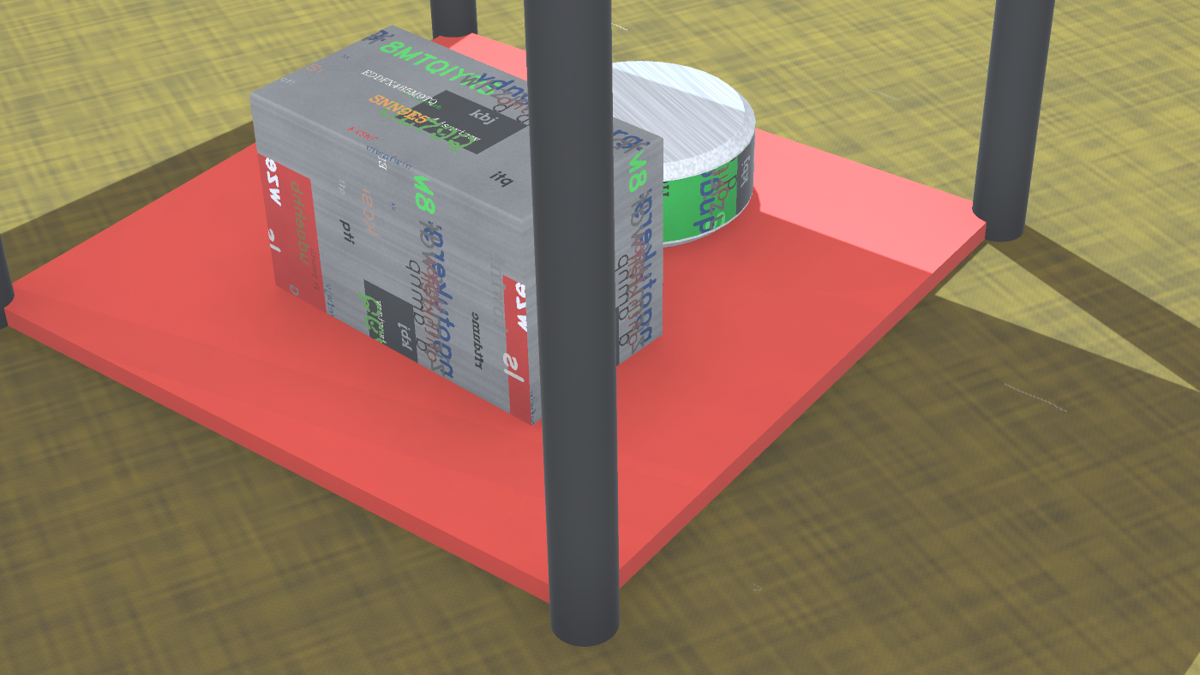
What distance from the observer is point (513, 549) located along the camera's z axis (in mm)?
554

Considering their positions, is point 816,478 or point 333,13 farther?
point 333,13

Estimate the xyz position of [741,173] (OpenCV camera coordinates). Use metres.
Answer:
(0.051, -0.059, 0.682)

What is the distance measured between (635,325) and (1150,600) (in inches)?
7.22

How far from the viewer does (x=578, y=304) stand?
464 millimetres

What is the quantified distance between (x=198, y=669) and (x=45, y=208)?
26.2 centimetres

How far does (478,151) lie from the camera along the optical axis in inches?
23.12

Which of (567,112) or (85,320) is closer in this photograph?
(567,112)

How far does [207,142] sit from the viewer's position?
763 mm

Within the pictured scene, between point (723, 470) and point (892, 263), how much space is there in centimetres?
13.0

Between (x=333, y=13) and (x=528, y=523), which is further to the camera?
(x=333, y=13)

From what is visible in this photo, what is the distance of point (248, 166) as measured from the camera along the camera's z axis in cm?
73.3

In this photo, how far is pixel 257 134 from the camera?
2.063ft

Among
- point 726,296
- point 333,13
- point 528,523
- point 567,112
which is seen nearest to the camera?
point 567,112

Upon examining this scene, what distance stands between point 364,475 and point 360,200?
89 mm

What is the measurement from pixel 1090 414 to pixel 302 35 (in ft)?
1.308

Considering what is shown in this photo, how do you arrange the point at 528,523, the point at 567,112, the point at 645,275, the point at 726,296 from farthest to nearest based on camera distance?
the point at 726,296 > the point at 645,275 > the point at 528,523 > the point at 567,112

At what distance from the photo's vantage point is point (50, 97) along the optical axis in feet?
2.612

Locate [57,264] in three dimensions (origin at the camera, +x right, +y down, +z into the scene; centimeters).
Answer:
(-19.3, -2.6, 67.9)

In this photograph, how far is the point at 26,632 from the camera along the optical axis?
1.770ft

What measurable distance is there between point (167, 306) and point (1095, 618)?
1.067 feet

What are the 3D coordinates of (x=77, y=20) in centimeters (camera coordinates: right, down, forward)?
(-23.4, -14.2, 85.3)

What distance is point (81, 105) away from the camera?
79.0 cm
